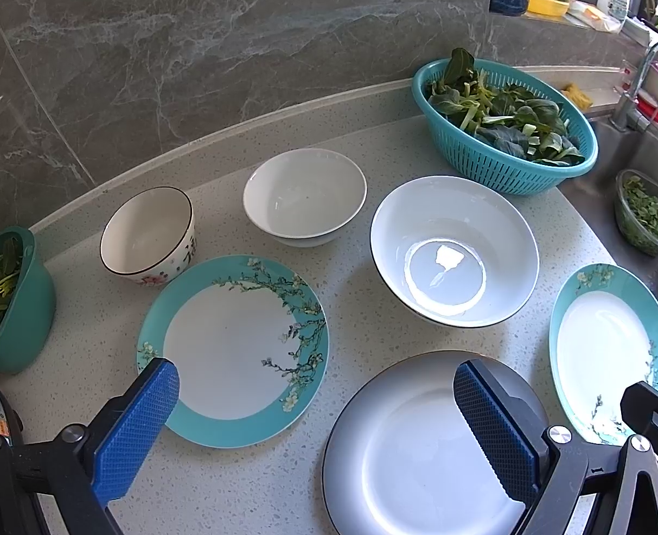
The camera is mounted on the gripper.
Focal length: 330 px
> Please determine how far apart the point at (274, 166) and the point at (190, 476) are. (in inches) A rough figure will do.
14
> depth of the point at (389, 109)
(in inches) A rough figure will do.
18
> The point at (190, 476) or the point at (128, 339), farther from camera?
point at (128, 339)
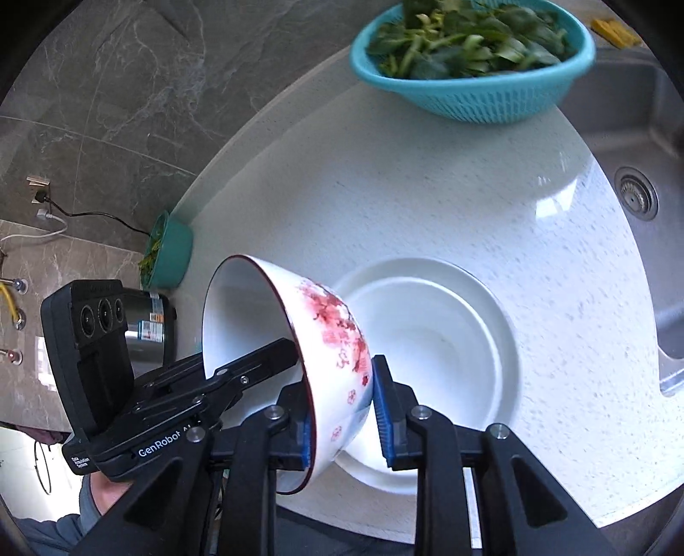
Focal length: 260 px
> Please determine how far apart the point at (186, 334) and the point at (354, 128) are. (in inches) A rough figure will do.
19
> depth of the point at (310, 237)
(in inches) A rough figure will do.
11
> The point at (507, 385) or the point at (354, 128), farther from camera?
point at (354, 128)
